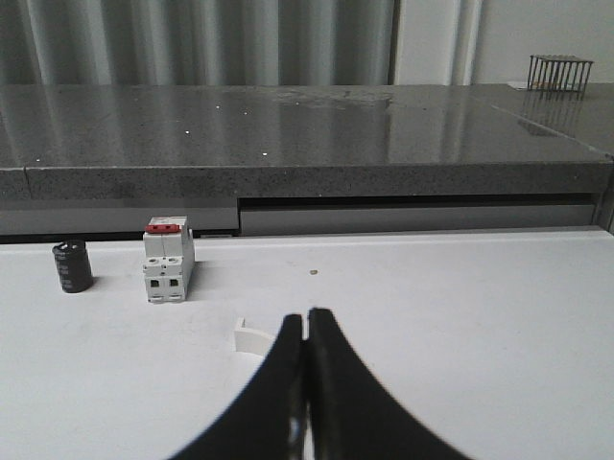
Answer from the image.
the spot at (336, 269) camera depth: 21 inches
sensor-to-spot at (106, 181) distance: 21 inches
real distance the spot at (470, 77) to the spot at (413, 33): 7 inches
the spot at (85, 240) / the spot at (336, 269) distance: 12 inches
the spot at (483, 37) depth estimate: 43 inches
the spot at (470, 77) distance to camera: 44 inches
viewer distance to the spot at (413, 33): 42 inches
